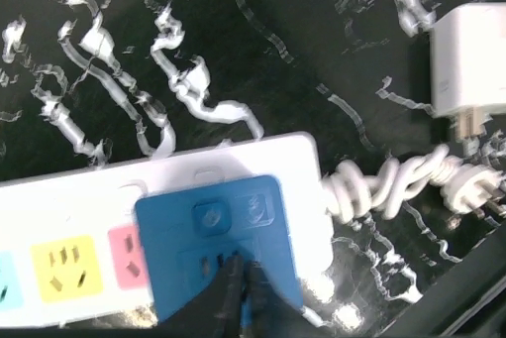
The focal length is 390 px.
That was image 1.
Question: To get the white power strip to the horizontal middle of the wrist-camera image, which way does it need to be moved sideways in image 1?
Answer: right

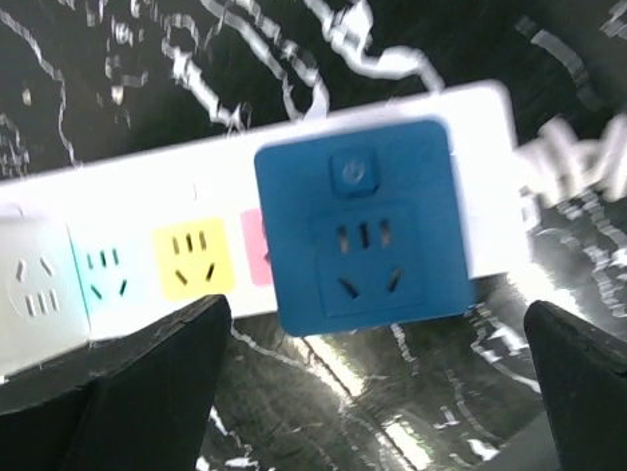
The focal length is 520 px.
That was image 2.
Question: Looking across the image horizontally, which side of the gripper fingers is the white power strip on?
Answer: left

